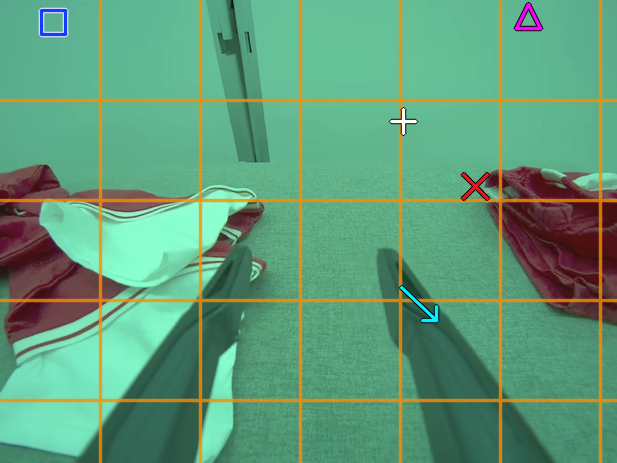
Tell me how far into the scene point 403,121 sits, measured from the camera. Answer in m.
around 0.677 meters
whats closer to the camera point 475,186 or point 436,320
point 436,320
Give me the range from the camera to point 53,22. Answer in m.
around 0.585 meters
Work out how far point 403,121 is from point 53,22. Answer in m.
around 0.727 meters
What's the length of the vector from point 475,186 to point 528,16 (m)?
around 0.458 meters
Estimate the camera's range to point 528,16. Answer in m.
around 0.562 meters
